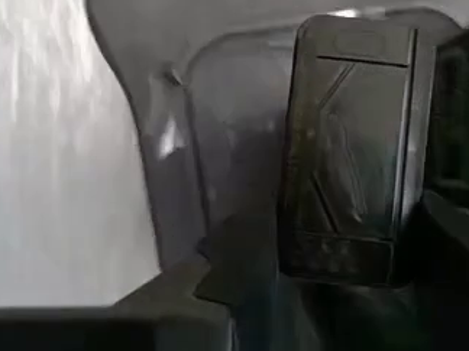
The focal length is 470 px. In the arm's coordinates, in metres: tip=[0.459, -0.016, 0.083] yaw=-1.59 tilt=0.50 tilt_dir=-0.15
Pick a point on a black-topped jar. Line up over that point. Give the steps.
Black-topped jar: pixel (351, 142)
Going straight down, the gripper lands at: (342, 209)
Gap right in the picture ≈ 0.000 m
Gap up in the picture ≈ 0.014 m
Picture right, in the arm's axes = (cos(yaw), sin(yaw)) = (cos(-1.59), sin(-1.59)) = (-0.019, -1.000)
Picture up, in the arm's axes = (-sin(yaw), cos(yaw)) = (1.000, -0.019)
Move = gap right × picture right + gap up × picture up = 0.000 × (-0.019, -1.000) + 0.014 × (1.000, -0.019) = (0.014, 0.000) m
Goal = tip + move = (0.459, -0.016) + (0.014, 0.000) = (0.473, -0.016) m
Length of the move = √(0.014² + 0.000²) = 0.014 m
Already lined up (within 0.02 m)? 0.014 < 0.02, so yes
